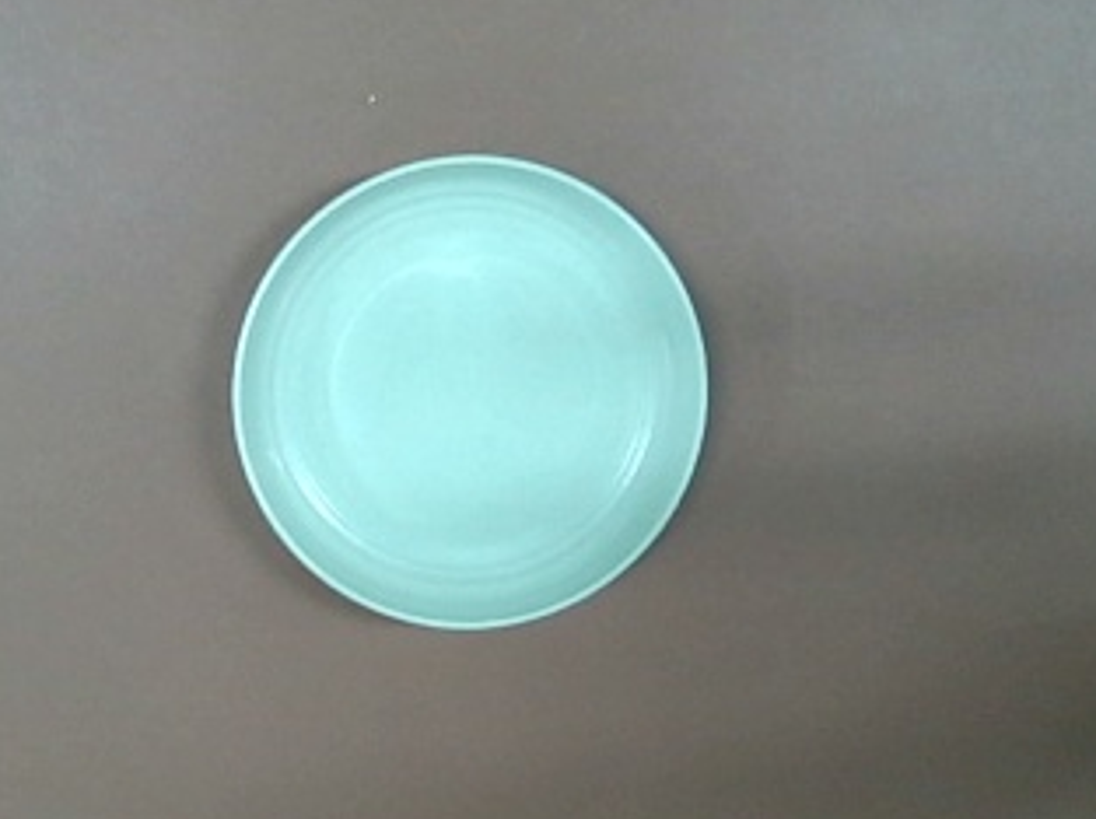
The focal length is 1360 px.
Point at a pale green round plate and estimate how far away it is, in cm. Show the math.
Location: (470, 369)
Endpoints: (236, 393), (705, 393)
Apparent size = 705 - 236 = 469 px
Real size ≈ 18.1 cm
Distance = focal length * real size / apparent size = 1360 * 18.1 / 469 = 52.5 cm
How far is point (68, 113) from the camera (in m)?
0.520
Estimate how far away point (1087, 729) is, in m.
0.565
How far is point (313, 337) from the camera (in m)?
0.531
